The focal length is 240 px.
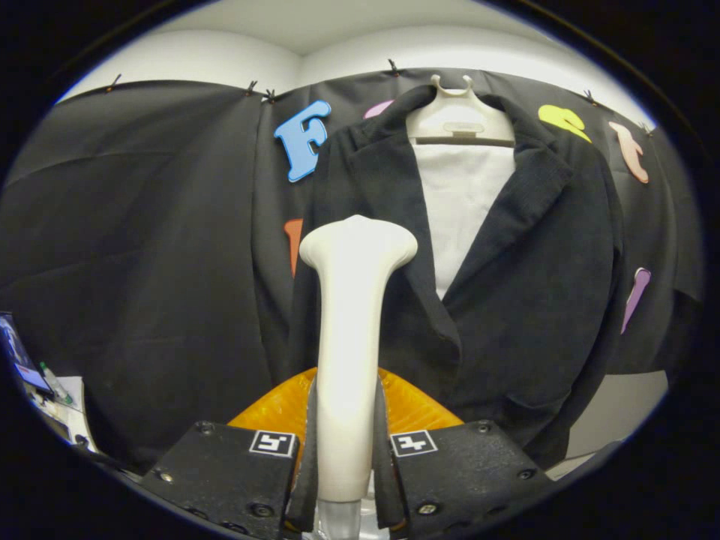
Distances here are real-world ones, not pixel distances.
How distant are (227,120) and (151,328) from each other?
36.46 inches

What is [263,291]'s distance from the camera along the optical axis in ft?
2.97

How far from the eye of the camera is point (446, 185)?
235 mm

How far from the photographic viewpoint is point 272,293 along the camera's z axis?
0.87m

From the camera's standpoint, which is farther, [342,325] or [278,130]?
[278,130]

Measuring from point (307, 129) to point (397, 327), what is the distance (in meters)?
0.88

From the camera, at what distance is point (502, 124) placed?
0.20m

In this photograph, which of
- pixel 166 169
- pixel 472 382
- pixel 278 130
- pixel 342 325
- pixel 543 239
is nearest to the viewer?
pixel 342 325

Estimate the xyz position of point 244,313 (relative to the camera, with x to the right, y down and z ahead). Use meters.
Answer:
(-0.455, 0.194, 0.861)

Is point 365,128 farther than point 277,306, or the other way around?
point 277,306

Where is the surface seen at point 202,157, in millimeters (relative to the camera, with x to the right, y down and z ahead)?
(-550, -460, 623)

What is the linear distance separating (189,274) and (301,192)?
516 mm

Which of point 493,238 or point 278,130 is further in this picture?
point 278,130

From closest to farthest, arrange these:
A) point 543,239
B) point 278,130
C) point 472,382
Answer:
point 543,239 < point 472,382 < point 278,130

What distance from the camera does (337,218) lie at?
0.940 feet

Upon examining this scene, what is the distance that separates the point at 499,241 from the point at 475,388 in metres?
0.18

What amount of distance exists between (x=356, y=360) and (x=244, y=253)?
86.5 cm

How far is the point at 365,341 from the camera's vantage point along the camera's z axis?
120 millimetres

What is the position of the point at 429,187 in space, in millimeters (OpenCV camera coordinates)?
(76, -104, 242)

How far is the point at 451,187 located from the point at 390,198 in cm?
7.0

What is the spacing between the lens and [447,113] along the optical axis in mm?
229

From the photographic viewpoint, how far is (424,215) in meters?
0.24

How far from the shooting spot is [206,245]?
71.0cm
